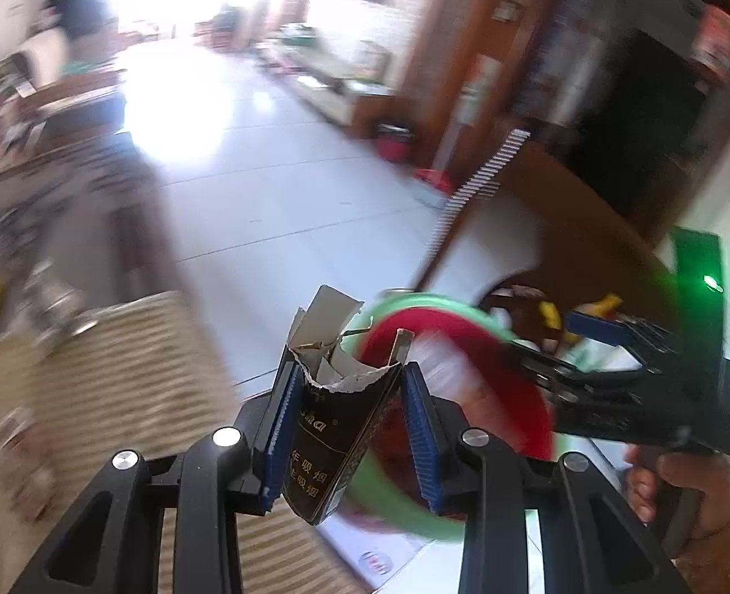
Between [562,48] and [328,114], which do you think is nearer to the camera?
[562,48]

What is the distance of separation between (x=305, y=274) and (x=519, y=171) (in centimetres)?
108.2

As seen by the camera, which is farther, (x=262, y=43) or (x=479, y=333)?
(x=262, y=43)

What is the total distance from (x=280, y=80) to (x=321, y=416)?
11.684 ft

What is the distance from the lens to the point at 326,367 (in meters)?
0.123

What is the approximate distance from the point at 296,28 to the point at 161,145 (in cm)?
218.8

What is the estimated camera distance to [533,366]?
0.173m

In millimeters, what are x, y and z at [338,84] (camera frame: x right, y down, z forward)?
(-187, -1613, 2263)

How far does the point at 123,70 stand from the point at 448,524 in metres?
2.191

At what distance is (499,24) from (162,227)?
83.59 inches

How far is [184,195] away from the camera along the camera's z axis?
150.6 cm

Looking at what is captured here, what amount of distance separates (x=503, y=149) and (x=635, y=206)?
10.376 feet

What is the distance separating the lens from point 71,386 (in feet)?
0.735

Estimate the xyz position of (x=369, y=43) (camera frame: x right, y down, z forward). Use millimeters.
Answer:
(59, -2072, 2265)

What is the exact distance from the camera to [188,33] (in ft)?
11.448

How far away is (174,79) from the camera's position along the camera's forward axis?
2533 mm

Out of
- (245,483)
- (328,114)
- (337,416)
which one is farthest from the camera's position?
(328,114)

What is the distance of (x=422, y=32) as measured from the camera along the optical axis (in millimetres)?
1787

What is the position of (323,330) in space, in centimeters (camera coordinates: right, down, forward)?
(-1.6, 1.3, 12.8)

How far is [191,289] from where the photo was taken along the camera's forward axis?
14.63 inches

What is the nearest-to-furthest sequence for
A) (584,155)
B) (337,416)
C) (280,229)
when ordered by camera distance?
1. (337,416)
2. (280,229)
3. (584,155)

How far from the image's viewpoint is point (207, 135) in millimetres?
1939
